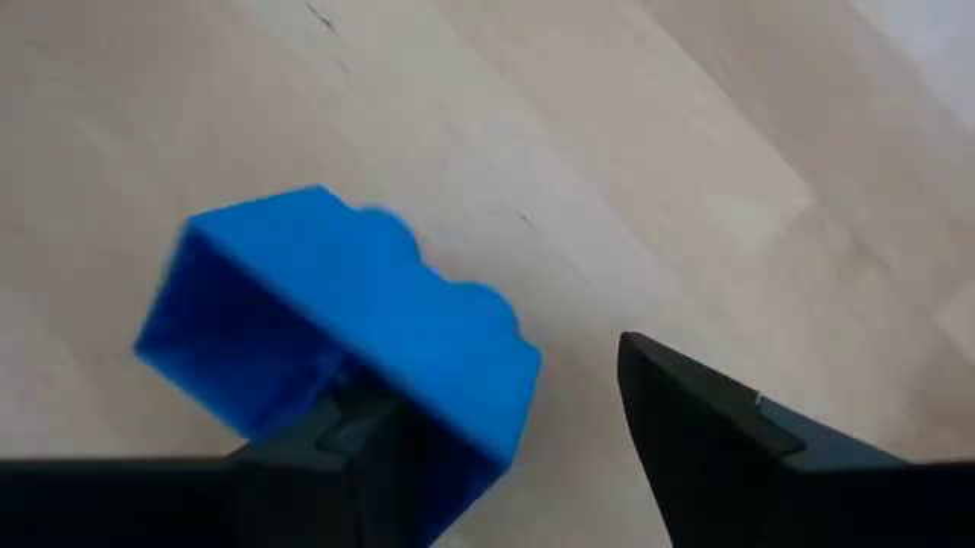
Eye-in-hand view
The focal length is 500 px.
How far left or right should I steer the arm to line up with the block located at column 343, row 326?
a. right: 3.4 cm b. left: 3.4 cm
b
